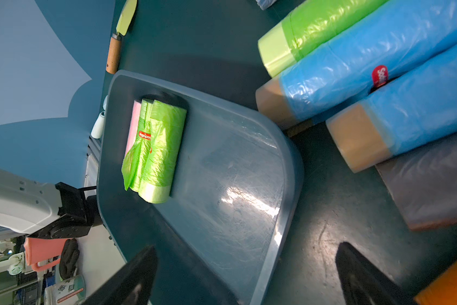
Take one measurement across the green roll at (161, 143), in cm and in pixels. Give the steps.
Physical span ≈ 14.5 cm
Edge pixels: (150, 202), (169, 105)
Span in the image = √((169 − 150)² + (202 − 105)²) = 99 px
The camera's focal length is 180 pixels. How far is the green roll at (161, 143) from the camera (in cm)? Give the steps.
Distance from the camera = focal length × physical span / span in the image = 180 × 14.5 / 99 = 26.4 cm
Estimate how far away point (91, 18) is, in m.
0.48
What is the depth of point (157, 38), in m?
0.36
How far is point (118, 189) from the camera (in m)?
0.37
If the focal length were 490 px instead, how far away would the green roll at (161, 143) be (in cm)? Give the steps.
Distance from the camera = focal length × physical span / span in the image = 490 × 14.5 / 99 = 71.8 cm
